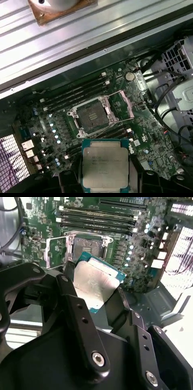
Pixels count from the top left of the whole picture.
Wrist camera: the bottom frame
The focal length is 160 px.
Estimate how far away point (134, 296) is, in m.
0.38
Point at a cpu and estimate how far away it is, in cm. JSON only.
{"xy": [96, 283], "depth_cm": 14.8}
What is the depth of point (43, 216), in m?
0.31
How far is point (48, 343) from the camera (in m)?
0.07
